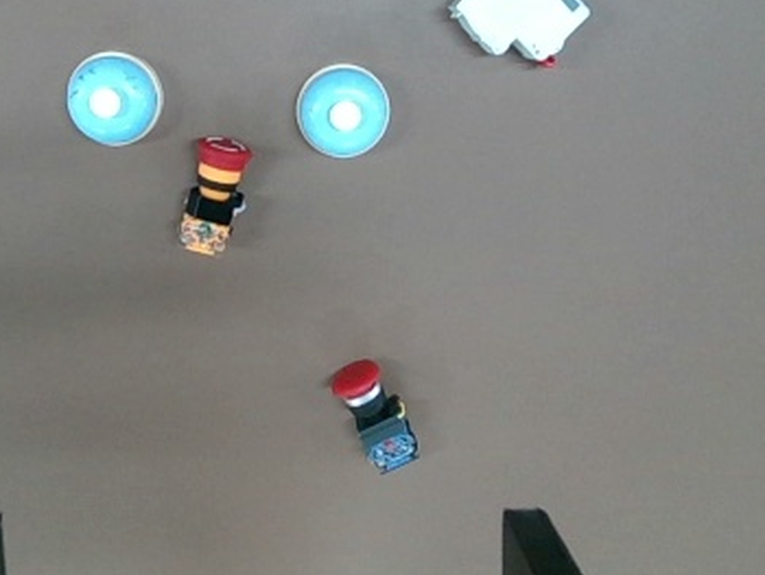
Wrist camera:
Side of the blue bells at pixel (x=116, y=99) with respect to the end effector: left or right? Left, no doubt.
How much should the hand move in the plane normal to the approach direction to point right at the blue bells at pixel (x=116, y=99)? Move the gripper 11.0 centimetres to the left and 9.2 centimetres up.
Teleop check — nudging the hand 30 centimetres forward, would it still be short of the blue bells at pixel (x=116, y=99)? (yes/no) Yes
